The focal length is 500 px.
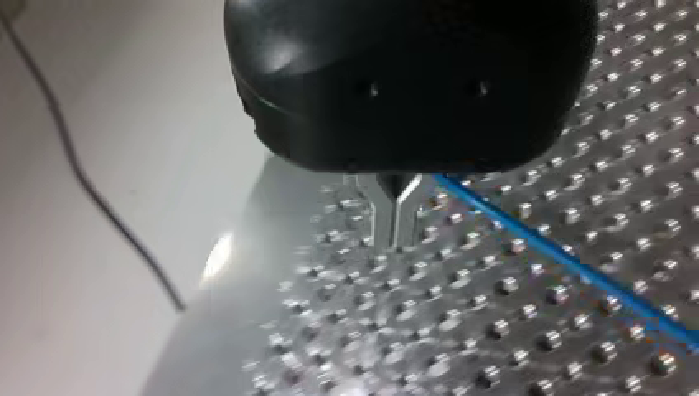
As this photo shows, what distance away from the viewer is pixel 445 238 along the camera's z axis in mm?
243

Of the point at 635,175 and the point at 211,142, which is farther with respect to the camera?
the point at 211,142

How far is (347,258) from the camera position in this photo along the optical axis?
0.825 feet

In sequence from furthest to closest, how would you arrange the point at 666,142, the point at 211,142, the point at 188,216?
the point at 211,142 → the point at 188,216 → the point at 666,142

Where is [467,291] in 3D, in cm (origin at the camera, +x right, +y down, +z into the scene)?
(5.0, 3.5, 22.5)

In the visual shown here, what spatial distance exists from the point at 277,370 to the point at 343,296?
0.04 meters

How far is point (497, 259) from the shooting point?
23.0cm

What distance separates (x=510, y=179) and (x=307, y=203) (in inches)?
4.26

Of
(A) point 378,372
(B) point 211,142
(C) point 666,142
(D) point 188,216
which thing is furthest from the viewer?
(B) point 211,142

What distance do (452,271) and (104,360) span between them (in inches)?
7.12

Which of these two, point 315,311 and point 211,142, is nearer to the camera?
point 315,311

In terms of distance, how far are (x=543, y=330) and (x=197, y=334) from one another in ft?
0.53

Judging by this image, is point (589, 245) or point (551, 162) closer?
point (589, 245)

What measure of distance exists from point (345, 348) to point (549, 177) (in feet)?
0.42

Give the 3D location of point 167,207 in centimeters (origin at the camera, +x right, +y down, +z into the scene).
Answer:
(-11.5, -0.4, 30.7)

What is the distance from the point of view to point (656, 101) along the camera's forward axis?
254 millimetres

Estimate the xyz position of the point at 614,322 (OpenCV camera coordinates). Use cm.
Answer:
(10.4, 4.4, 20.1)

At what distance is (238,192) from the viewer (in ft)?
0.97

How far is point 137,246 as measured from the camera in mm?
296

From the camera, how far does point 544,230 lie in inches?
9.05

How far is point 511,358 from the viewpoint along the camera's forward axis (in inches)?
8.02

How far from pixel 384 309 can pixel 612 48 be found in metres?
0.19

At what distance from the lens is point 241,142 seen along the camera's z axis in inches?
12.64
